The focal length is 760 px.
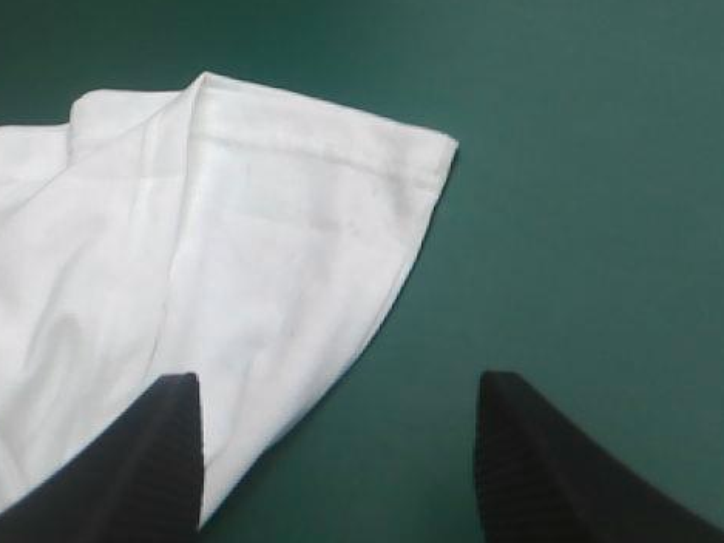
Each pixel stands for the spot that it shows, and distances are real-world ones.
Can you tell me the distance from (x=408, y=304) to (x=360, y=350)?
0.99 inches

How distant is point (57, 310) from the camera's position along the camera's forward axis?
1.017 ft

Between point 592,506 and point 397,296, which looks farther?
point 397,296

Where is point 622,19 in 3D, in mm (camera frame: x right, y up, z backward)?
(104, 101, -307)

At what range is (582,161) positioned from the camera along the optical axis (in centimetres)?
29.3

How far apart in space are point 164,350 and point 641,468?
175 millimetres

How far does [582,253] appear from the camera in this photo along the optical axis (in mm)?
282

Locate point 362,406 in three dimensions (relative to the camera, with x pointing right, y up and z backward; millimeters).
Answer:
(0, -49, -282)

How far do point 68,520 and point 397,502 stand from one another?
202 millimetres

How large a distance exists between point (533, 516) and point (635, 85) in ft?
0.789

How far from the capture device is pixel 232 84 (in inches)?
12.92

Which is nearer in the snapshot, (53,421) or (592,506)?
(592,506)

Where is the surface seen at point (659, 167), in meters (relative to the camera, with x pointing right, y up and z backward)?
(0.109, 0.039, -0.286)

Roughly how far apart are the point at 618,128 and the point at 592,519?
239mm

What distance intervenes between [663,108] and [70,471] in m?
0.265

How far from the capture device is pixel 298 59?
0.331m

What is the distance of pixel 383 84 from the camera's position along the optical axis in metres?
0.319

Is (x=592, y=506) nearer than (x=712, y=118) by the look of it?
Yes

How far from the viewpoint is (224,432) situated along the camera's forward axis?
28.4 cm

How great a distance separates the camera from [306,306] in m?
0.291

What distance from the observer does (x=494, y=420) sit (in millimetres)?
110
